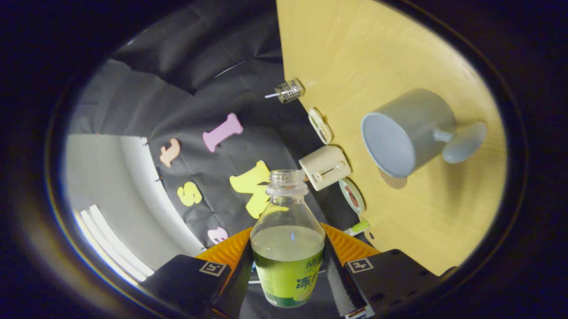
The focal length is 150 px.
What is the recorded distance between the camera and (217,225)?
934 mm

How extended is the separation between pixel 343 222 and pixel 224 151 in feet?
2.908

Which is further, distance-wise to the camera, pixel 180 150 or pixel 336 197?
pixel 180 150

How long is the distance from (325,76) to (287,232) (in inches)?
16.33

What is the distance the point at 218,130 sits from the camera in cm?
84.7

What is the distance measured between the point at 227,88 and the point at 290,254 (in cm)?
100.0

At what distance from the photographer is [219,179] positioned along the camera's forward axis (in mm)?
895

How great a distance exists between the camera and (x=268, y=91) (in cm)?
76.6

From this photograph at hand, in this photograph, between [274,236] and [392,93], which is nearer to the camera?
[274,236]

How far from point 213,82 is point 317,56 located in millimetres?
817

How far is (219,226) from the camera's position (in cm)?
93.1

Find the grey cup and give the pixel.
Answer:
(406, 129)

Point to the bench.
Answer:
[358,51]

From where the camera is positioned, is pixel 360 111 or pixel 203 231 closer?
pixel 360 111

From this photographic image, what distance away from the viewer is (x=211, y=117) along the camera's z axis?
0.844m

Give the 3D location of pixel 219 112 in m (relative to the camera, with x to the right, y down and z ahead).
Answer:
(-0.405, -0.342, 0.830)

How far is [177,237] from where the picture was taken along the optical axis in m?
1.151

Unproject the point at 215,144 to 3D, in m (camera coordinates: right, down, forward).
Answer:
(-0.427, -0.113, 0.863)

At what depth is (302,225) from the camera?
0.304ft
